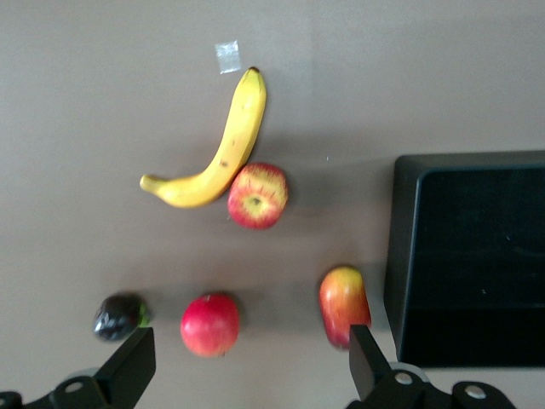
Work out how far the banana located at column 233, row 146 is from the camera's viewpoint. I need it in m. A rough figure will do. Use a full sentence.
The banana located at column 233, row 146 sits 0.36 metres from the camera.
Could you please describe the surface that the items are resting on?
The items are resting on a plain, smooth grey surface.
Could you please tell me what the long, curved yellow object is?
It is a banana.
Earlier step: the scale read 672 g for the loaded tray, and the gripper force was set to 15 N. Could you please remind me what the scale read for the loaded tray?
The scale read 672 g for the loaded tray.
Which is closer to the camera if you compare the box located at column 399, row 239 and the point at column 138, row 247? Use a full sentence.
Comparing the box located at column 399, row 239 with the point at column 138, row 247, the nearer to the camera is the box located at column 399, row 239.
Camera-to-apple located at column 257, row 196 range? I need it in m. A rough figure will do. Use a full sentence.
Looking through the camera, the apple located at column 257, row 196 is about 0.35 metres away.
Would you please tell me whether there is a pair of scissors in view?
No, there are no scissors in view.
